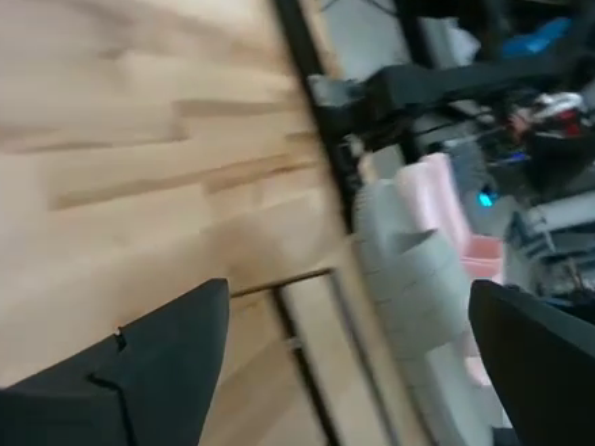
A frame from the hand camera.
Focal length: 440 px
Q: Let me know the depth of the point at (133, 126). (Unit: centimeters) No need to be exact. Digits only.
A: 40
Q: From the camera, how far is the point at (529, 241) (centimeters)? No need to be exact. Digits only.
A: 451
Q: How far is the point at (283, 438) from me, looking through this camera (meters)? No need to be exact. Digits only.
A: 0.46
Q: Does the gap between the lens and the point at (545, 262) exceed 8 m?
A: no
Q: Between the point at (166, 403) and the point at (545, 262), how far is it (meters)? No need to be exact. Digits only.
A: 5.17
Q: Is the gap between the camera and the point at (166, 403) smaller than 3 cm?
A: no
